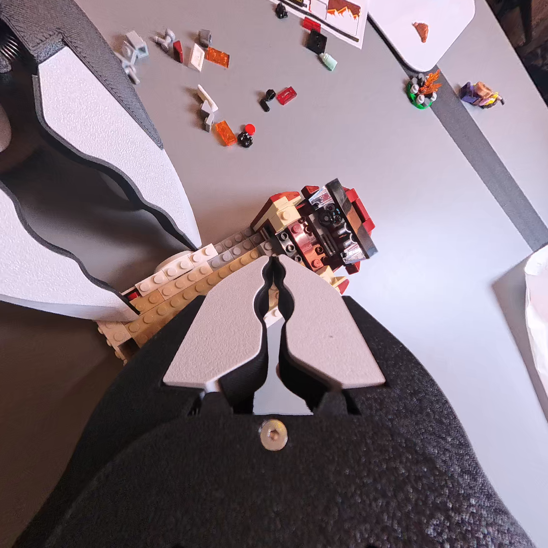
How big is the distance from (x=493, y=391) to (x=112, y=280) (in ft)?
1.185

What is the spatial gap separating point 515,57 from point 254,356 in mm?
505

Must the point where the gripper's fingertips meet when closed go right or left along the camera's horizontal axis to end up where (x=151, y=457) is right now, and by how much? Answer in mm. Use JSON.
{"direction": "left", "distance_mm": 24}

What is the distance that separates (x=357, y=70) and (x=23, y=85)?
0.821 feet

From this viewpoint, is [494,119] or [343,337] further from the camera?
[494,119]

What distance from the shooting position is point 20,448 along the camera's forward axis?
12.3 cm

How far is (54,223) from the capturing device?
0.448 ft

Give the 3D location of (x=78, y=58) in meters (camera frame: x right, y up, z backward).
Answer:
(-0.070, 0.077, -0.083)

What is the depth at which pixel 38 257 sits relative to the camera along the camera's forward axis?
3.33 inches

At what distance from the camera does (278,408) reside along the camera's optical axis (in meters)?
0.169

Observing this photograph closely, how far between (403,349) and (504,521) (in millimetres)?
38

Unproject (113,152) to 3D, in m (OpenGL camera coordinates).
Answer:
(-0.067, 0.050, -0.095)

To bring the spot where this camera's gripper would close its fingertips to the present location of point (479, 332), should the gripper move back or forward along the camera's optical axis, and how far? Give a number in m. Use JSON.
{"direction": "forward", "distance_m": 0.095}

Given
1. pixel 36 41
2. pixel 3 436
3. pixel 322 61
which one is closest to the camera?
pixel 36 41

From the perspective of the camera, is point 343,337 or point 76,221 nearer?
point 343,337

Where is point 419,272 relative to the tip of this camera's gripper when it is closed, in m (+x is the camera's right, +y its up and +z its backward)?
(0.141, -0.007, -0.078)

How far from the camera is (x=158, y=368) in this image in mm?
67

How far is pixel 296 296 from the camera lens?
3.76 inches

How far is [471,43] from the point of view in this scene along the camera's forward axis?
0.901 ft

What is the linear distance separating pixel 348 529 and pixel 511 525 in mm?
31

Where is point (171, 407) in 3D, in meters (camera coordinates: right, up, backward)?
(-0.026, -0.034, -0.058)

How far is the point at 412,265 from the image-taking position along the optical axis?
0.720 ft

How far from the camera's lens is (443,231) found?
0.775ft

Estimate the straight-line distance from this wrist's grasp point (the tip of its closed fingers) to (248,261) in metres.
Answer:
0.017

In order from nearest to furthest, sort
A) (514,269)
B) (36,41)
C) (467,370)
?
(36,41) → (467,370) → (514,269)

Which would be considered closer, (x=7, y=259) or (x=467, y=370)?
(x=7, y=259)

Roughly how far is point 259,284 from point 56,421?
142 mm
